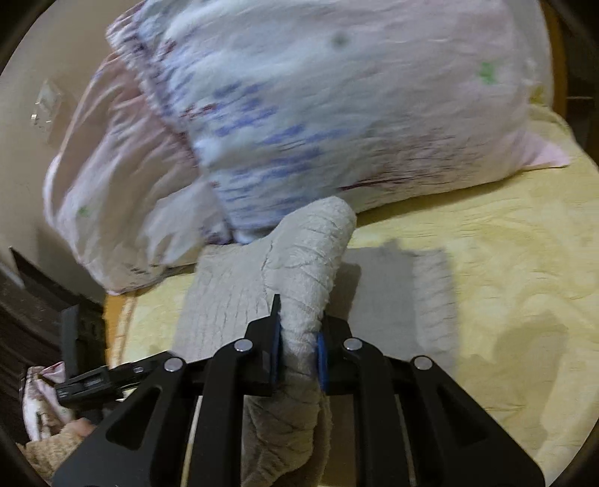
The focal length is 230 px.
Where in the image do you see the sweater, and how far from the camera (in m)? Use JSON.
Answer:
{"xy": [311, 243], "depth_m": 0.119}

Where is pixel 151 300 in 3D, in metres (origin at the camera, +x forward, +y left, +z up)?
(0.387, 0.295, -0.111)

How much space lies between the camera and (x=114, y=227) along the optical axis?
0.880 feet

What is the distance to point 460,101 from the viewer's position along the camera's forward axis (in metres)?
0.12

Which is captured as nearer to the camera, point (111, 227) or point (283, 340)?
point (283, 340)

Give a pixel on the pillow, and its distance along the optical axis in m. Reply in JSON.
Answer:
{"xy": [337, 93], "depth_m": 0.137}

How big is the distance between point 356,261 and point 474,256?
0.11m

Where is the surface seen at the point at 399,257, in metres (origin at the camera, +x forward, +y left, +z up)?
(0.189, -0.089, -0.010)

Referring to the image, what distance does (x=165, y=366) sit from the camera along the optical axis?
62 mm

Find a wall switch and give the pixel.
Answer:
[45, 108]

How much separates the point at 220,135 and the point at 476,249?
0.25m

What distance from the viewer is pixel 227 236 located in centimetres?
30.1

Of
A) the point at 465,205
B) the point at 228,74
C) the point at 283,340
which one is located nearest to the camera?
the point at 283,340

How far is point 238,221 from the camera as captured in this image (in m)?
0.25

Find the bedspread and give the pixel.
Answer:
(505, 262)

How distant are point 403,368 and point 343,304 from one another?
122mm

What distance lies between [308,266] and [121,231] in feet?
1.08

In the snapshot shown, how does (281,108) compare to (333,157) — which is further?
(333,157)

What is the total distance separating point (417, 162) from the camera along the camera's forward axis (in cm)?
16.5

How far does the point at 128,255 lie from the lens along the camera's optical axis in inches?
12.58

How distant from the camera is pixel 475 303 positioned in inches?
5.64
